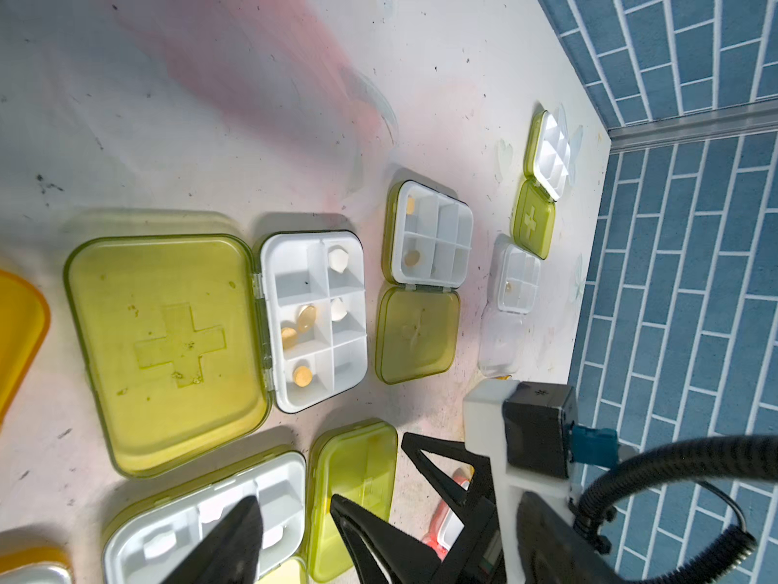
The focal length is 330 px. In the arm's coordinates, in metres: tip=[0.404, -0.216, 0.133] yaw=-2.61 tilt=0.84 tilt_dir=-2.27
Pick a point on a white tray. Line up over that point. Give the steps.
White tray: at (300, 282)
Going straight down, the gripper lands at: (232, 381)
Offset right in the picture ~ 0.035 m
Offset up in the picture ~ 0.047 m
Picture right, in the arm's axes = (cos(yaw), sin(yaw)) = (cos(-2.61), sin(-2.61)) = (-0.862, -0.507)
Picture up, in the arm's axes = (-sin(yaw), cos(yaw)) = (0.507, -0.862)
Move = offset right * picture right + offset up * picture up = 0.035 * (-0.862, -0.507) + 0.047 * (0.507, -0.862) = (-0.006, -0.058) m
New position = tip + move = (0.404, -0.216) + (-0.006, -0.058) = (0.398, -0.274) m
Distance to move = sqrt((-0.006)**2 + (-0.058)**2) = 0.058 m
Lined up to begin with (within 0.02 m)? 0.058 >= 0.02, so no
